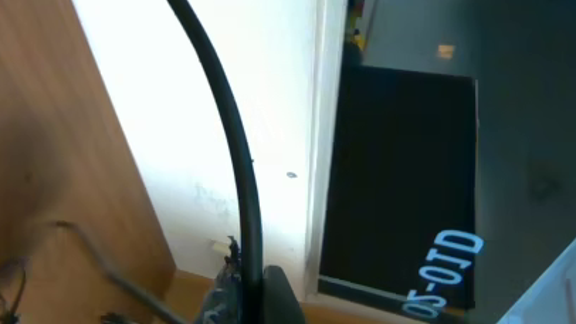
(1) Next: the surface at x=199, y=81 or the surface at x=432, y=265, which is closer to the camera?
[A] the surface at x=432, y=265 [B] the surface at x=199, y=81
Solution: B
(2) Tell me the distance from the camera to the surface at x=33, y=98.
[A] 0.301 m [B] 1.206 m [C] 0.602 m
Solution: C
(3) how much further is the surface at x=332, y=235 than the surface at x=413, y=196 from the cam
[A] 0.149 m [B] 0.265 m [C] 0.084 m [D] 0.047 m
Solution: A
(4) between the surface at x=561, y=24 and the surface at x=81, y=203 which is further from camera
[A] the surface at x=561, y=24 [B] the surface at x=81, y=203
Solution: B
